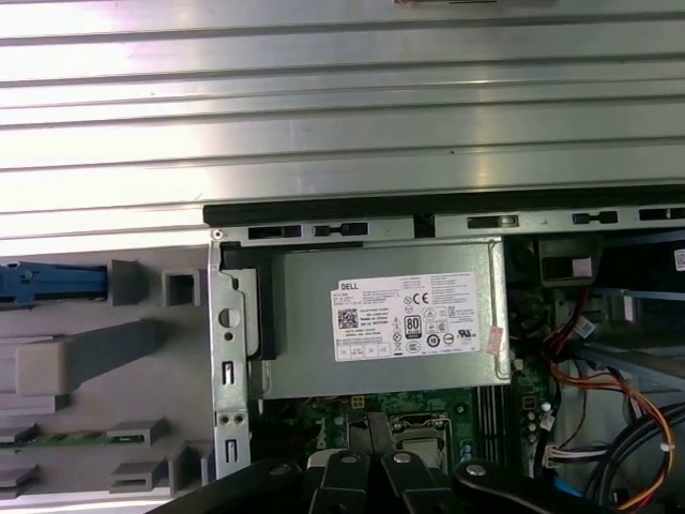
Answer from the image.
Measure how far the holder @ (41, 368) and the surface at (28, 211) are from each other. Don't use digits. twenty-two centimetres
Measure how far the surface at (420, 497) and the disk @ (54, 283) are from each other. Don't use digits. twenty-eight centimetres
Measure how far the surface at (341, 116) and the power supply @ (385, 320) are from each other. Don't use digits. twenty-three centimetres
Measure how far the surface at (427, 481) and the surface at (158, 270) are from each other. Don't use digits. thirty-three centimetres
